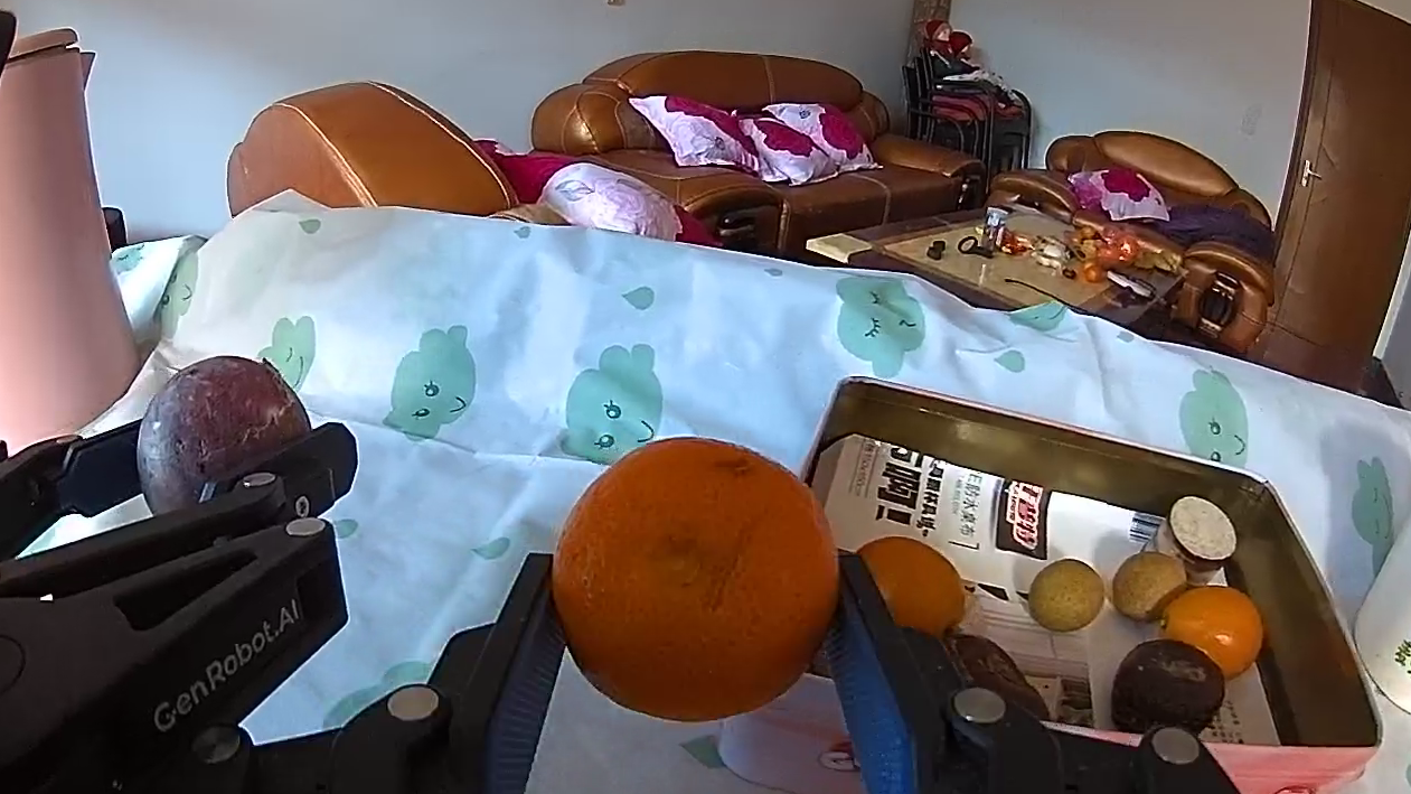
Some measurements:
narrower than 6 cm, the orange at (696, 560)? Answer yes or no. yes
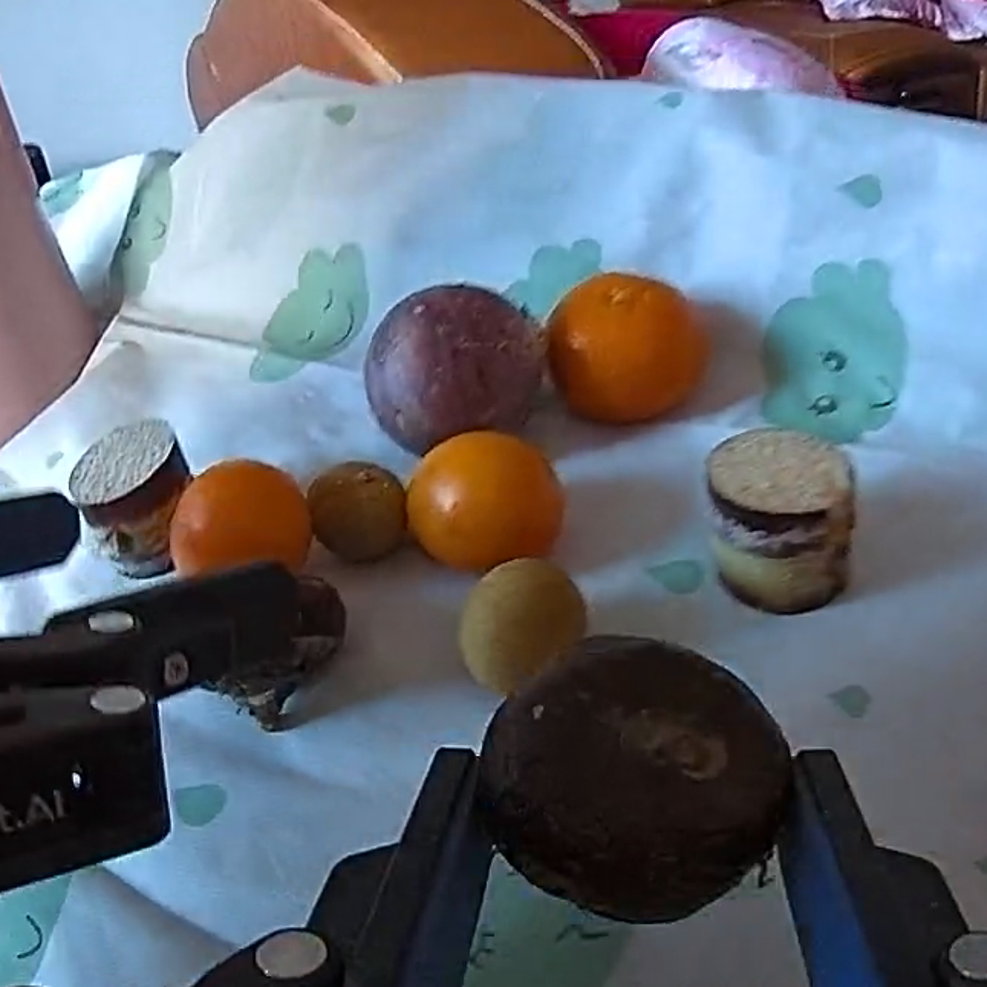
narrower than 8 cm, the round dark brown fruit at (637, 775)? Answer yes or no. yes
